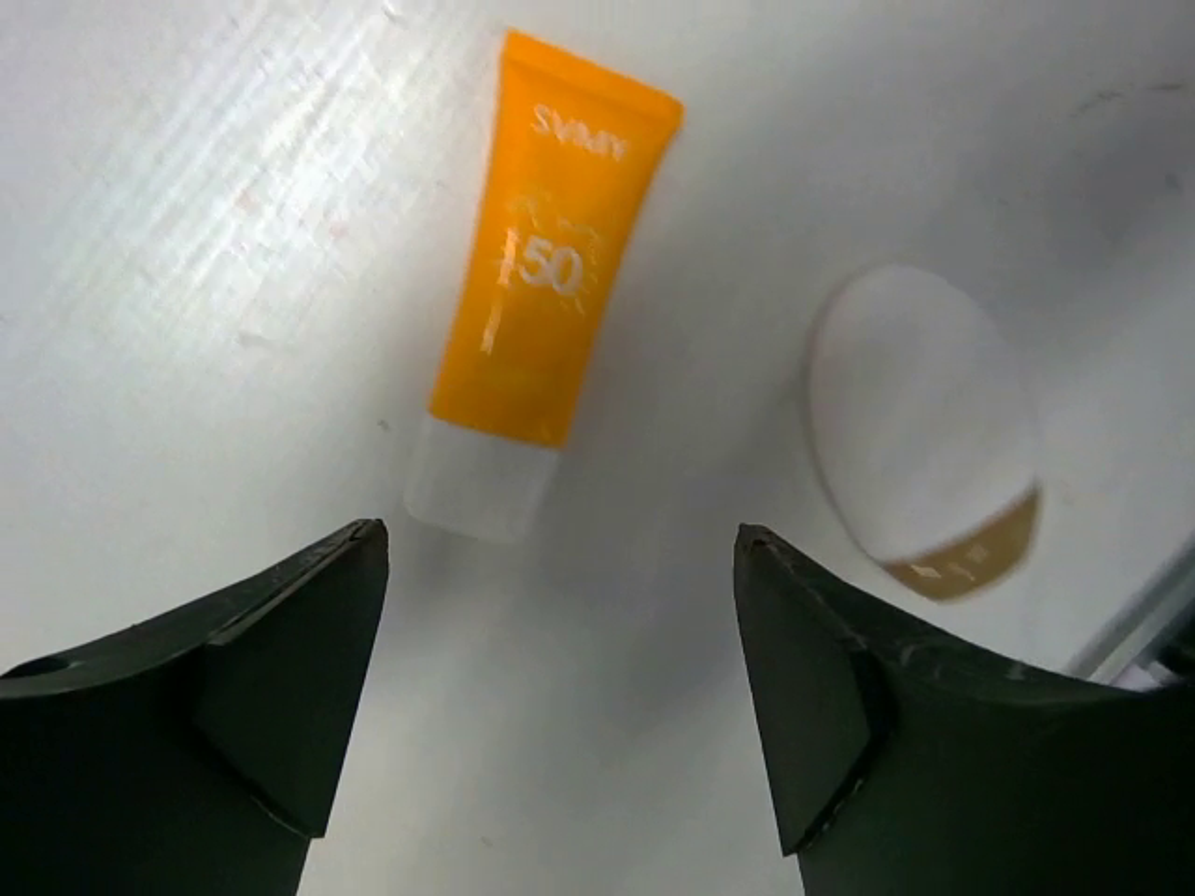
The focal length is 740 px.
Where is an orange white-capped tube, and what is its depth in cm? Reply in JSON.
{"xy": [583, 131], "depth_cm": 16.7}
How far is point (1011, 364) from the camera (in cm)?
20.5
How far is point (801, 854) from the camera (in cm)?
10.2
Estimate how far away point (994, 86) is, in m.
0.192
